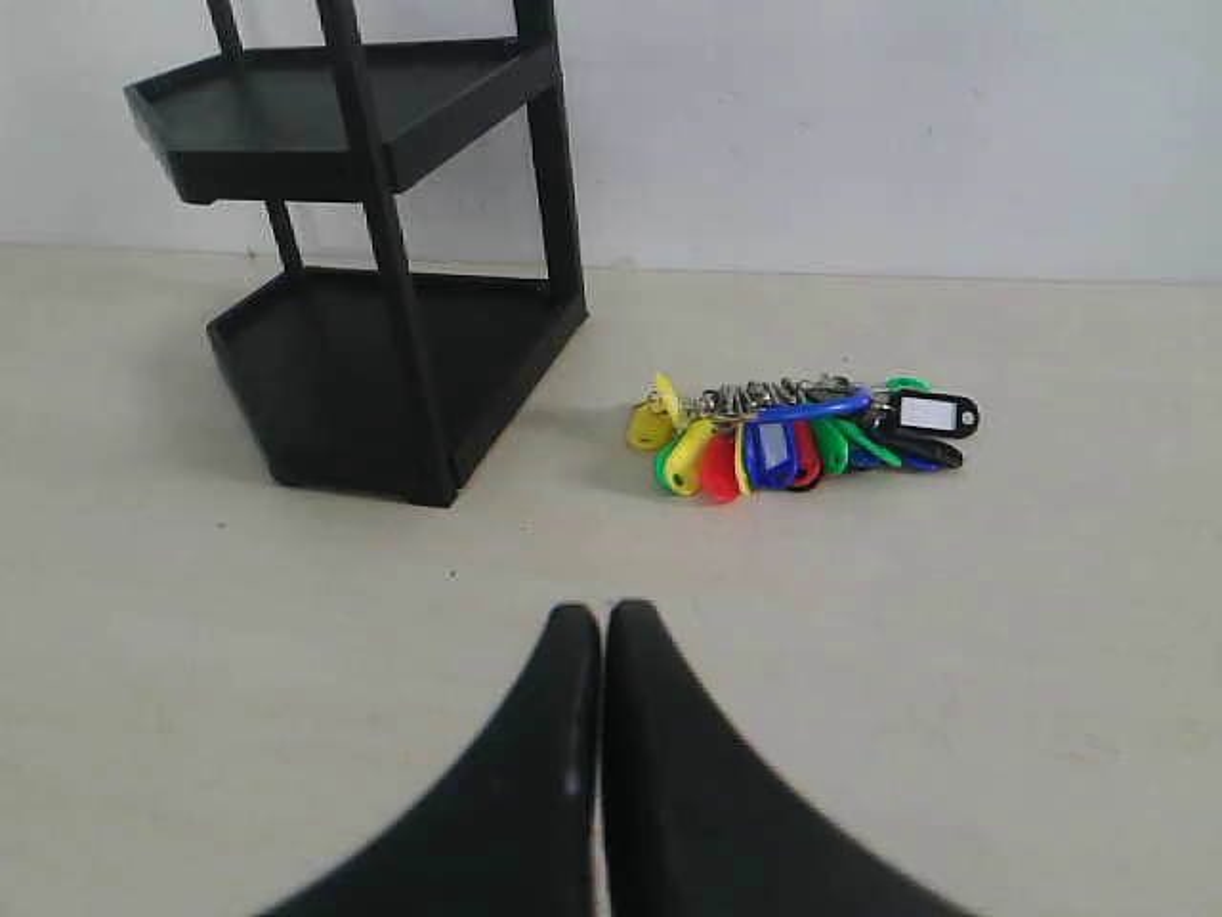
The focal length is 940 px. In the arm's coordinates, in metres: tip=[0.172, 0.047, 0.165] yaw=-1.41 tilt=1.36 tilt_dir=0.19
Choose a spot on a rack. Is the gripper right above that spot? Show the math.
Rack: at (384, 287)
Spot straight below the gripper: below the image
Gap right in the image ~ -0.107 m
Gap up in the image ~ 0.298 m
Image right, in the arm's axes = (cos(yaw), sin(yaw)) = (cos(-1.41), sin(-1.41)) = (0.160, -0.987)
Image up, in the arm's axes = (-sin(yaw), cos(yaw)) = (0.987, 0.160)
Move = gap right * image right + gap up * image up = -0.107 * (0.160, -0.987) + 0.298 * (0.987, 0.160) = (0.277, 0.153) m
Goal = tip + move = (0.172, 0.047) + (0.277, 0.153) = (0.449, 0.200) m
Distance to move = sqrt(0.277**2 + 0.153**2) = 0.316 m
Lined up (within 0.02 m)? 0.316 >= 0.02, so no
